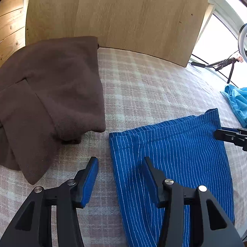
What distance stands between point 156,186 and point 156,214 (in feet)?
0.190

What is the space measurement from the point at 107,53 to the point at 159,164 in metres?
0.289

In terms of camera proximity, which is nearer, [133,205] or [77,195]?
[77,195]

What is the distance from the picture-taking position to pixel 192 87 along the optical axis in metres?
0.278

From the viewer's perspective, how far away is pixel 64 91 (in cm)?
12.8

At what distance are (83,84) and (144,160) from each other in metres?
0.119

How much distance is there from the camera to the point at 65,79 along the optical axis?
0.141m

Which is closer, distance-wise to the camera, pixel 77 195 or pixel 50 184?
pixel 77 195

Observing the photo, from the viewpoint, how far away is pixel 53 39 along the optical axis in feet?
0.646

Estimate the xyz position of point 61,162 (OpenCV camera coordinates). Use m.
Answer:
(-0.073, 0.045, 0.118)

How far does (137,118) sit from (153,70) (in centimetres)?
16.7

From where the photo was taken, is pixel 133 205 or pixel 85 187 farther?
pixel 133 205

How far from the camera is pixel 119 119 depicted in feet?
0.549

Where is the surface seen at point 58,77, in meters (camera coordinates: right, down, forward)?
(-0.094, -0.069, 0.141)

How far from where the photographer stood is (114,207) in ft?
0.343

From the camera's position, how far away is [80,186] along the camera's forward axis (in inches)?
2.77

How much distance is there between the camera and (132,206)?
0.323 feet
